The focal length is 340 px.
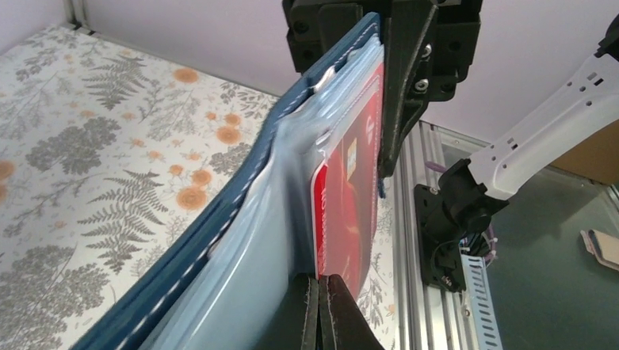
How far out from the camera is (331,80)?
0.092 meters

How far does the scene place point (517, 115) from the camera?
75.5cm

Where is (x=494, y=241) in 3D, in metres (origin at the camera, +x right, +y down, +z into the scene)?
(0.324, 0.116, 0.597)

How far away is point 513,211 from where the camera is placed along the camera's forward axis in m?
0.679

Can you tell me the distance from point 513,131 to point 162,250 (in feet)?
1.555

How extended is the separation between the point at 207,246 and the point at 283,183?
0.024 m

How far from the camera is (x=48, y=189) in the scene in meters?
0.446

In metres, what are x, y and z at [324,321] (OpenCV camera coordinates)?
(0.003, 0.030, 0.071)

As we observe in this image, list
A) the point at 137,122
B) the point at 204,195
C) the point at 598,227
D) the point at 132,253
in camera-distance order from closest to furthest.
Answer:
the point at 132,253
the point at 204,195
the point at 137,122
the point at 598,227

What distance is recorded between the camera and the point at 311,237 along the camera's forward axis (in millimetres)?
90

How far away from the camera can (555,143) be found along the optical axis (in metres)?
0.394

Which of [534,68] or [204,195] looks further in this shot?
[534,68]

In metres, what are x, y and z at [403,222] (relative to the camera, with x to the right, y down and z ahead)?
(0.159, 0.082, 0.585)

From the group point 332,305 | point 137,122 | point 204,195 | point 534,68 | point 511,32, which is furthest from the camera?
point 534,68

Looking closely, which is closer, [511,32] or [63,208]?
[63,208]

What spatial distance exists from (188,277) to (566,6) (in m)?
0.775

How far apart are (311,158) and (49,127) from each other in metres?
0.573

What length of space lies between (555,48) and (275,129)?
775mm

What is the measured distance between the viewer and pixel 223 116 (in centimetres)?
62.4

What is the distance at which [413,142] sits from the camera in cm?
73.3

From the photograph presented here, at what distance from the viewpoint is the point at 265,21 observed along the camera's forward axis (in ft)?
2.224

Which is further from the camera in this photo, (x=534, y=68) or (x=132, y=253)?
(x=534, y=68)

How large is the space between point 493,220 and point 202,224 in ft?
2.278
